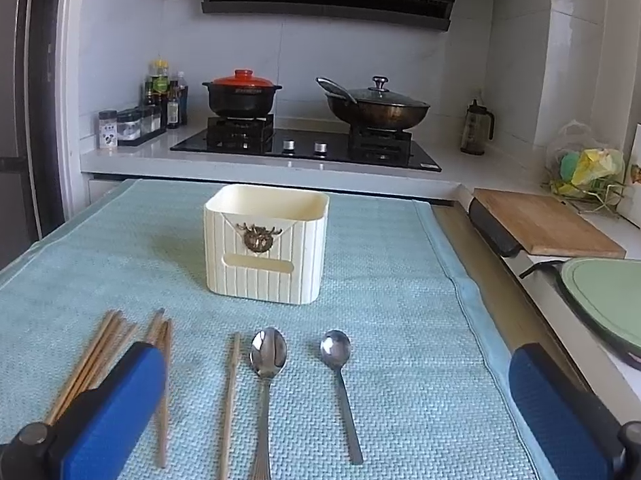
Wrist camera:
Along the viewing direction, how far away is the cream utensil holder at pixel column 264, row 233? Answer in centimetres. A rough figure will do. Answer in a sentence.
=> The range from the camera to the cream utensil holder at pixel column 264, row 233 is 53cm.
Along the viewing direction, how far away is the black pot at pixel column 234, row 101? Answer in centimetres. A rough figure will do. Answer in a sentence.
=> The range from the camera to the black pot at pixel column 234, row 101 is 119cm.
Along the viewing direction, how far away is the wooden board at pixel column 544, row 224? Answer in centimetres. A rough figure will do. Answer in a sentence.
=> The range from the camera to the wooden board at pixel column 544, row 224 is 72cm.
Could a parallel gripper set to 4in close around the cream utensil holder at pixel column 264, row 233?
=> No.
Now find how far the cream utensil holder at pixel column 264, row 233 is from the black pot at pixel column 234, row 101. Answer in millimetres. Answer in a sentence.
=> In the real scene, the black pot at pixel column 234, row 101 and the cream utensil holder at pixel column 264, row 233 are separated by 787mm, point to point.
